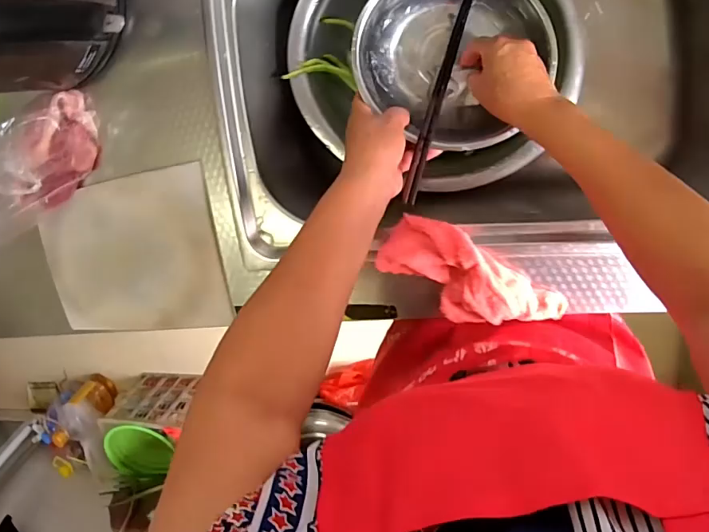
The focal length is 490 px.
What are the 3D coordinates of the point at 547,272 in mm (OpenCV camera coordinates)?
(190, 3, 462)

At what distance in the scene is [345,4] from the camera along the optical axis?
0.53 meters

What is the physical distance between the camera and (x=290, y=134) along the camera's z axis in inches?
23.00

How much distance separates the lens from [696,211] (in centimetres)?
27.5

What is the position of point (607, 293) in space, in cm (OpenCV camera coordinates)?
(25.7, 2.3, 45.4)

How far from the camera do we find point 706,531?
0.14 meters

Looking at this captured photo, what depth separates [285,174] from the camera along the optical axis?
1.836 ft

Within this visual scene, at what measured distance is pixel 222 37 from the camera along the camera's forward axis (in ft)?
1.51

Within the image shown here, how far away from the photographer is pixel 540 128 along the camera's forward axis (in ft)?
1.23

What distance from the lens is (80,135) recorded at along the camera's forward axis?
50.7 cm

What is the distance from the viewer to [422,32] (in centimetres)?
50.2

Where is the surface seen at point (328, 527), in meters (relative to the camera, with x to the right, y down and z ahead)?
(-0.016, 0.123, 0.211)
